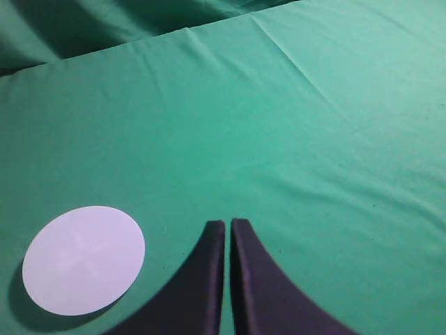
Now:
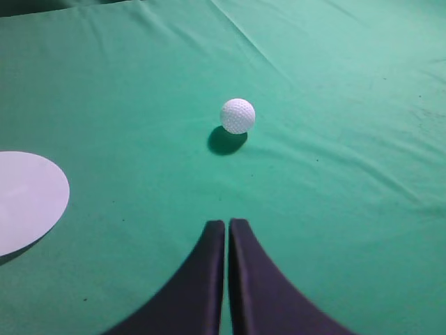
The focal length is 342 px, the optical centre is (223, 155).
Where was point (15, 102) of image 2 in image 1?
[88, 152]
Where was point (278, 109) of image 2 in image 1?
[331, 147]
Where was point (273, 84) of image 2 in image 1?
[324, 118]
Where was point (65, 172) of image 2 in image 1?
[138, 222]
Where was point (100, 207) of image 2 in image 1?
[172, 260]
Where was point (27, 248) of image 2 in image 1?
[115, 302]
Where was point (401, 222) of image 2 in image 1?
out of view
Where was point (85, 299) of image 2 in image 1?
out of view
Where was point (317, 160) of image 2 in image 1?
[373, 205]
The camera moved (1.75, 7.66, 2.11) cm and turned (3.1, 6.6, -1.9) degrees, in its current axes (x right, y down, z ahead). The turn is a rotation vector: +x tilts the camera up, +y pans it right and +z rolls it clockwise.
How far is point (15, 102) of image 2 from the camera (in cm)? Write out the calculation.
Match in image 1: (88, 152)
Lens distortion: small
Corrected for the turn = (88, 152) rotated by (-3.1, -6.6, 1.9) degrees = (40, 165)
Shift in y = 165 - 102 = 63 px
Pixels from centre = 165 - 155 = 10 px
Depth = (focal length * move down - pixels from centre * move ahead) / shift = (342 * 7.66 - 10 * 2.11) / 63 = (2619.72 - 21.1) / 63 = 2598.62 / 63 = 41.2 cm
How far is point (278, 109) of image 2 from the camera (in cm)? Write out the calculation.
Match in image 1: (331, 147)
Lens distortion: small
Corrected for the turn = (331, 147) rotated by (-3.1, -6.6, 1.9) degrees = (289, 168)
Shift in y = 168 - 109 = 59 px
Pixels from centre = 168 - 155 = 13 px
Depth = (focal length * move down - pixels from centre * move ahead) / shift = (342 * 7.66 - 13 * 2.11) / 59 = (2619.72 - 27.43) / 59 = 2592.29 / 59 = 43.9 cm
